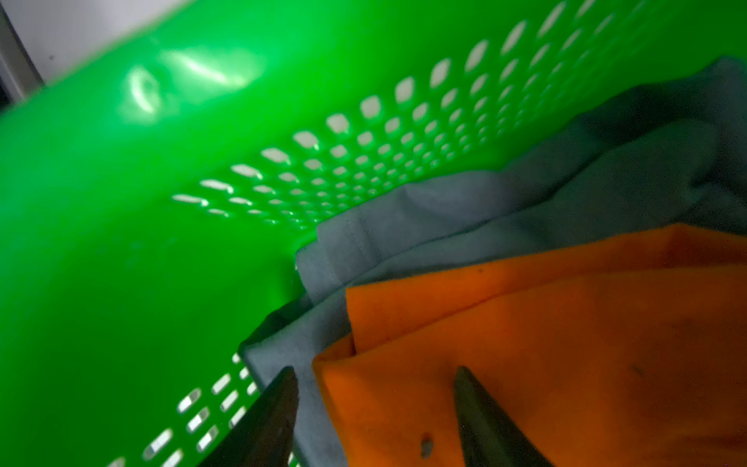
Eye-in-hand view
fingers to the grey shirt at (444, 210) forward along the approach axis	5.4 centimetres
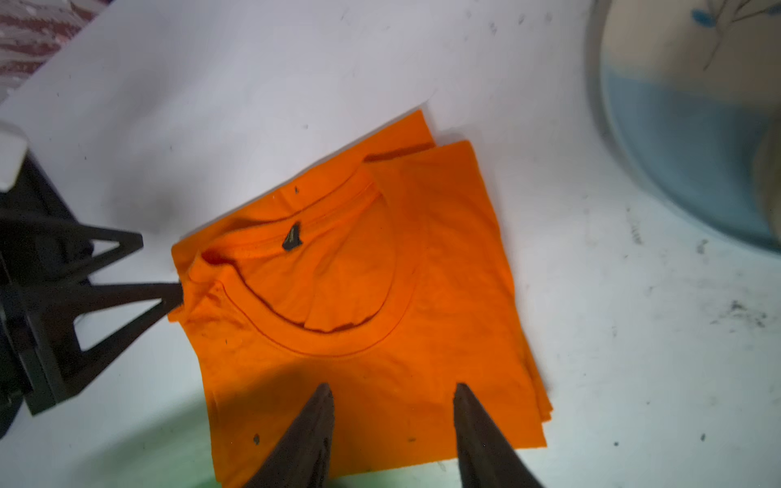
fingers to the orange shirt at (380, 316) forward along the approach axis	9.1 centimetres
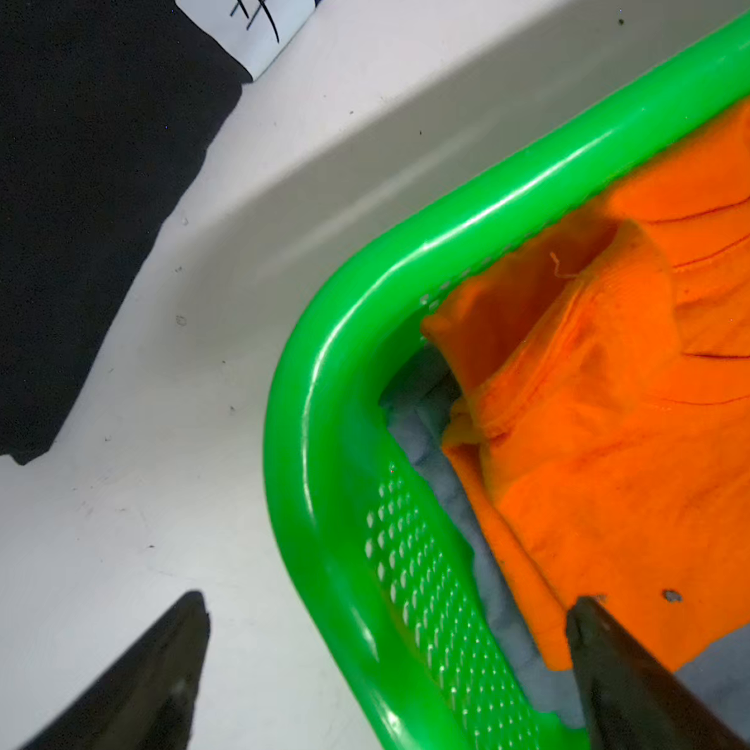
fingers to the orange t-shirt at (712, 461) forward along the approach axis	8.9 centimetres
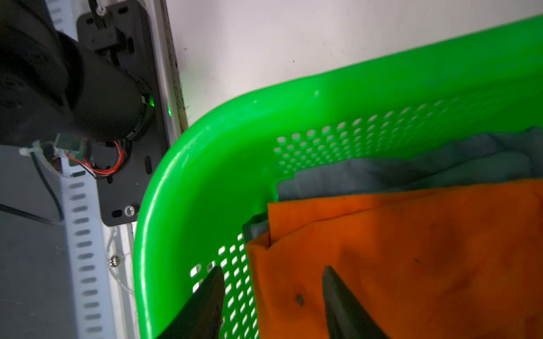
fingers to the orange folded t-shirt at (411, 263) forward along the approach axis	2.4 centimetres
